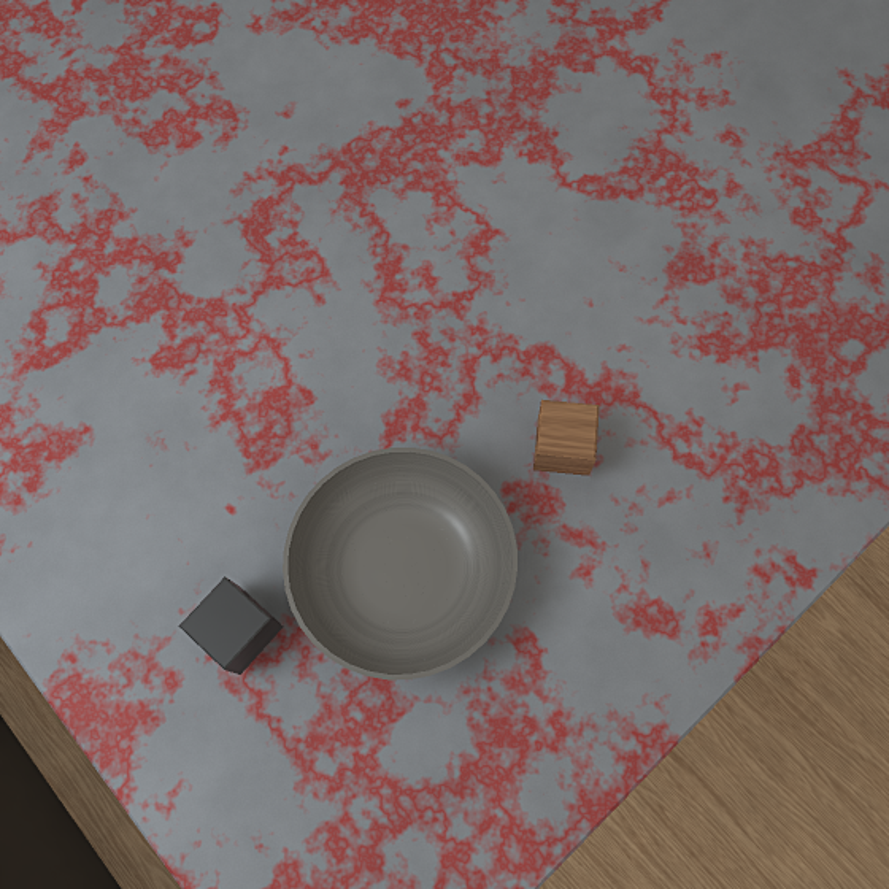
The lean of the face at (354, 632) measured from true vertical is 55°.
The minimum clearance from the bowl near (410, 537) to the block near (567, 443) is 1.4 in.
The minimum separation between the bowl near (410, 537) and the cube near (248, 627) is 0.5 in.
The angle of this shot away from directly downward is 19°.
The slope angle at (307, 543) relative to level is 51°.
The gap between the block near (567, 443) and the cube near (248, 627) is 7.2 in.
